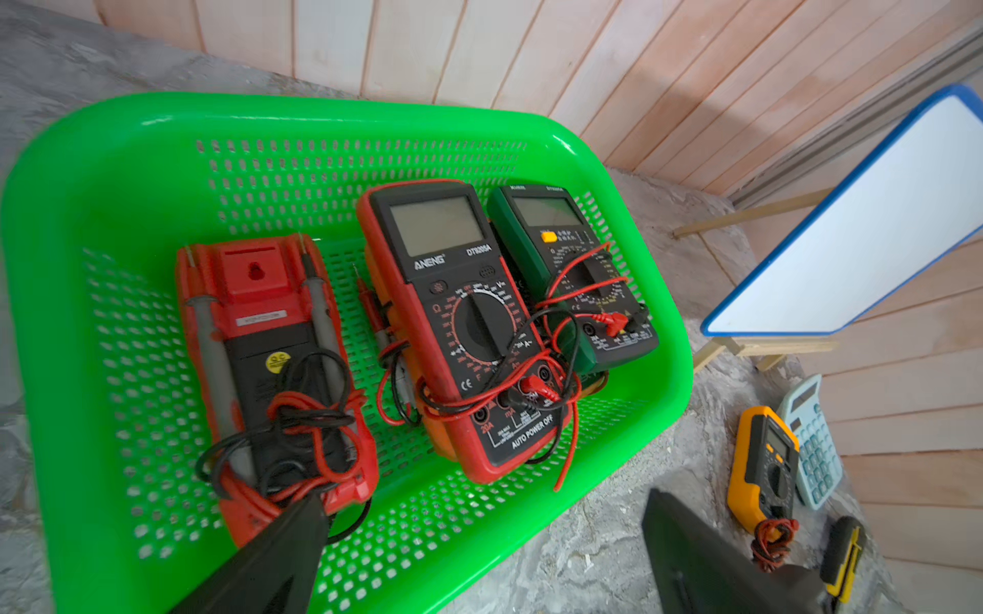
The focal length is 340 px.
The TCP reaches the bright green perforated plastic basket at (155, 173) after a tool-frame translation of 6.8 in to the left, 2.7 in up and 5.1 in forward.
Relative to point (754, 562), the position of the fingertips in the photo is higher.
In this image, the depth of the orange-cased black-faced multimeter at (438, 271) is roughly 8.5 in.
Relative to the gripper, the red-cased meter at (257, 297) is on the left.
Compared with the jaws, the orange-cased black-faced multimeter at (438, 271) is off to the left.
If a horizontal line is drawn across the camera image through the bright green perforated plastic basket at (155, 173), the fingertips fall below it.
